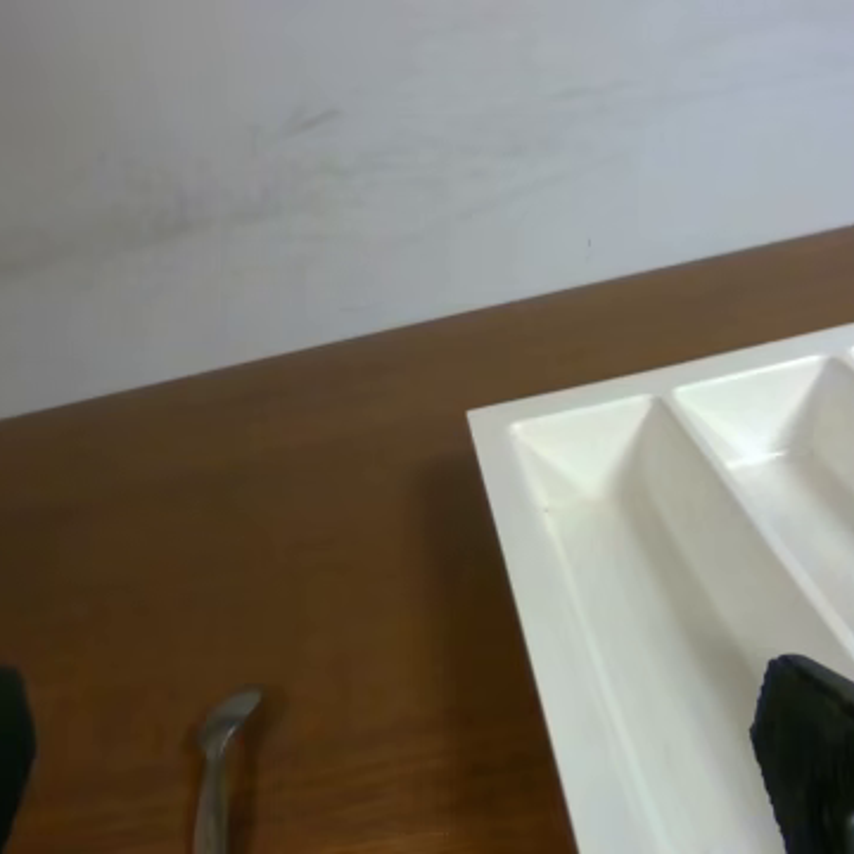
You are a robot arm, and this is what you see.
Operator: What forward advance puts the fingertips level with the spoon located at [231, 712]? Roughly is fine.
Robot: 6 in.
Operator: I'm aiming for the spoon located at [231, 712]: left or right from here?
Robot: Left.
